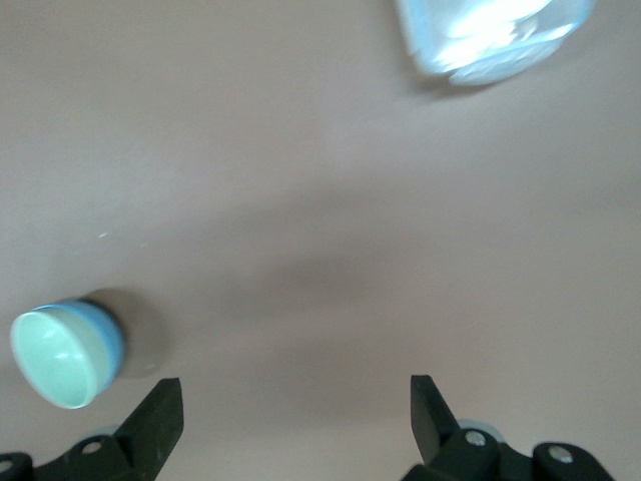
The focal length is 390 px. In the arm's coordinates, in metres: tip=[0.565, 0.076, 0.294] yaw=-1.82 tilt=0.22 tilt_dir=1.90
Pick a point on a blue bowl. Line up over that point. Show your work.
Blue bowl: at (103, 336)
Where the gripper would land: (357, 233)
Offset right in the picture ≈ -0.314 m
Offset up in the picture ≈ -0.127 m
Picture right, in the arm's axes = (cos(yaw), sin(yaw)) = (cos(-1.82), sin(-1.82)) = (-0.247, -0.969)
Picture up, in the arm's axes = (-sin(yaw), cos(yaw)) = (0.969, -0.247)
Move = offset right × picture right + offset up × picture up = -0.314 × (-0.247, -0.969) + (-0.127) × (0.969, -0.247) = (-0.046, 0.336) m
Target = tip + move = (0.565, 0.076) + (-0.046, 0.336) = (0.519, 0.412) m
Distance to move = √((-0.046)² + 0.336²) = 0.339 m
Lined up before moving (within 0.02 m)? 0.339 ≥ 0.02, so no
